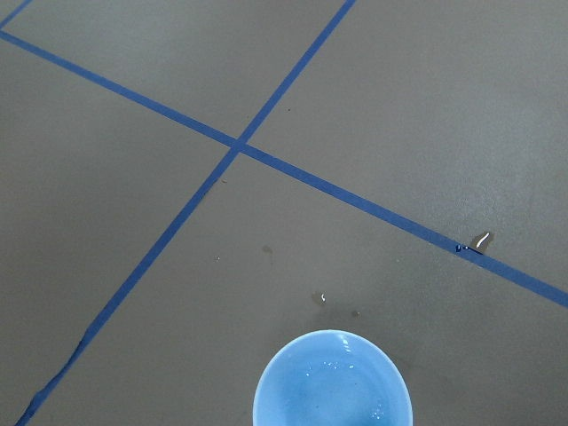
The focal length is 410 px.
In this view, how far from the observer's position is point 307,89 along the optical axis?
1.301ft

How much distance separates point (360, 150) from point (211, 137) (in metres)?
0.140

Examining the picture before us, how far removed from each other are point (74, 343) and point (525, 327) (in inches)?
12.94

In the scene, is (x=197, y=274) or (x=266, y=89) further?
(x=266, y=89)

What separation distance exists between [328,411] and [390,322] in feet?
0.239

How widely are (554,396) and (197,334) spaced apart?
0.240 m

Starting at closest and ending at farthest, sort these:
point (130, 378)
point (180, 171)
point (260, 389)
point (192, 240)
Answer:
point (260, 389), point (130, 378), point (192, 240), point (180, 171)

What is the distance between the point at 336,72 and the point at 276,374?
0.291 metres

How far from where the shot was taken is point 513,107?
35.2 cm

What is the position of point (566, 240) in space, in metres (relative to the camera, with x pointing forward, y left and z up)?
(0.295, -0.205, -0.021)

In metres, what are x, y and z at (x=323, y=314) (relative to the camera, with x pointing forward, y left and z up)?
(0.298, -0.029, -0.075)

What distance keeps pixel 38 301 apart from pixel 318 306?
23.2 cm

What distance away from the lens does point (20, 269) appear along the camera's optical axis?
1.166 ft

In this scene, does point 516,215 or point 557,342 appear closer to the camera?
point 557,342

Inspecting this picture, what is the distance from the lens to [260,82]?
1.344 ft

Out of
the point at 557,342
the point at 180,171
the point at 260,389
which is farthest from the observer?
the point at 180,171

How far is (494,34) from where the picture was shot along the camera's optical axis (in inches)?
15.39

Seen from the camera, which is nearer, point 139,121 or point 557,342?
point 557,342

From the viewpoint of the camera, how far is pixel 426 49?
15.57 inches

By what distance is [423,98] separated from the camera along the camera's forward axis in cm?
37.0

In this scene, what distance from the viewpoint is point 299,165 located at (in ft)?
1.178

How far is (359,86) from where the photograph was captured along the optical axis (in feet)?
1.271

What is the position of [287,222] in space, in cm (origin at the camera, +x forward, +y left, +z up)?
(33.6, -0.3, -0.9)
